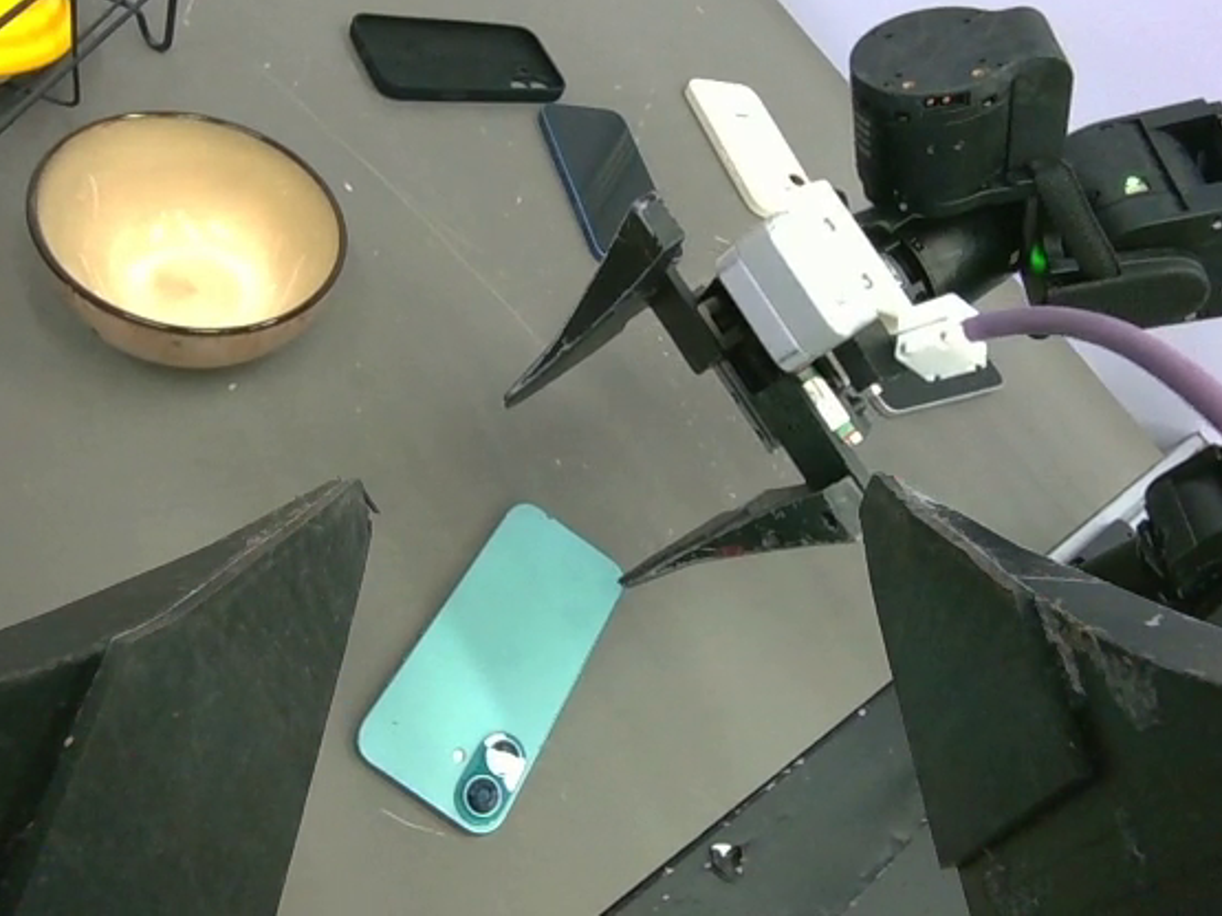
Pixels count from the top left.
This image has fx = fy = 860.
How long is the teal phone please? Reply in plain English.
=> Around 14.3 cm, longest side.
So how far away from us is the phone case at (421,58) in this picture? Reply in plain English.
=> The camera is 60.6 cm from the phone case at (421,58).
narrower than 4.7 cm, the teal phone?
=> No
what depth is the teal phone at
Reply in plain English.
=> Looks like 36.4 cm.
